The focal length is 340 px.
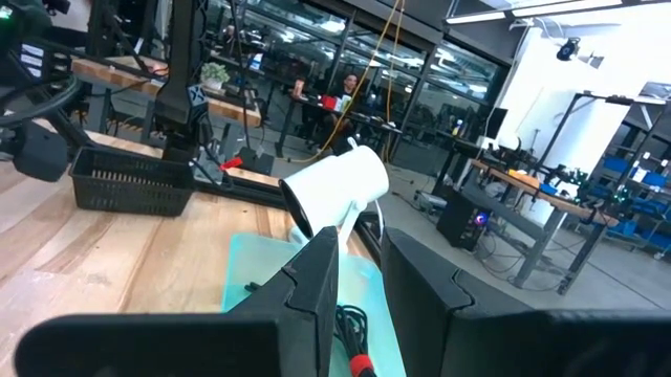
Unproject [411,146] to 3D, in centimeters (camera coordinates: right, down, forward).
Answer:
(113.8, -57.7, 502.1)

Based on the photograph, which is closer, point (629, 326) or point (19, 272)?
point (629, 326)

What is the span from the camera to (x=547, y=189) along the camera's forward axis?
3033 millimetres

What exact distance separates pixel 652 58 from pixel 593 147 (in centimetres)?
129.3

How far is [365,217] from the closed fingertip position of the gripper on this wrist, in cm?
59.7

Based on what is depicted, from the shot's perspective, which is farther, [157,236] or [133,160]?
[133,160]

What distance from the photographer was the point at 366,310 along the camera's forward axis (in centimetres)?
42.2

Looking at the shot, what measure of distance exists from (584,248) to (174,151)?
3.53 meters

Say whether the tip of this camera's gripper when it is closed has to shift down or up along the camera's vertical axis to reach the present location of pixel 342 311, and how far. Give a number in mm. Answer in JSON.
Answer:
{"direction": "down", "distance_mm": 131}

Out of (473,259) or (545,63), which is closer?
(473,259)

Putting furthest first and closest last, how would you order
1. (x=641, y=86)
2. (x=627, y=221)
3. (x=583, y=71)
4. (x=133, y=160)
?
(x=627, y=221) > (x=583, y=71) > (x=641, y=86) > (x=133, y=160)

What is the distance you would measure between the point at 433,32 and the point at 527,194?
8.671ft

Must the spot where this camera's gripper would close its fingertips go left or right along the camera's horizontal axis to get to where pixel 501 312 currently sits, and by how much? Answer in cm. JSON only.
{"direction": "right", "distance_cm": 1.8}

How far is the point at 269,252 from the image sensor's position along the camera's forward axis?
1.366ft

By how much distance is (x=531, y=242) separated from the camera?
3.19 m

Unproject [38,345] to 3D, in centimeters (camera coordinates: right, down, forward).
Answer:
(-2.9, 1.6, 3.3)

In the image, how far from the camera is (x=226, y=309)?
37.1cm

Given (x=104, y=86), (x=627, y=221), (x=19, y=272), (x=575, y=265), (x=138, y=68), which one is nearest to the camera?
(x=19, y=272)

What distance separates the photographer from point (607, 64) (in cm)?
413.0

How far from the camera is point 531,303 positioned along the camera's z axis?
2.58 metres

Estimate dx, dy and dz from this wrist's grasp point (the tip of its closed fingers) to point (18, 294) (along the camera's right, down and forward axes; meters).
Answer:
(-0.293, 0.080, 0.192)

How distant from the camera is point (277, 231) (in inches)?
22.95

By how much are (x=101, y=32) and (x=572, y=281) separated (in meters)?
3.86

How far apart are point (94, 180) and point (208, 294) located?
216 mm

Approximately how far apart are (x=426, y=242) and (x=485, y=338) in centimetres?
319.3

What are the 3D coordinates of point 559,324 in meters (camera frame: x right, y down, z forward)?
(0.025, 0.015, 0.037)

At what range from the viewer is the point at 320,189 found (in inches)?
19.67
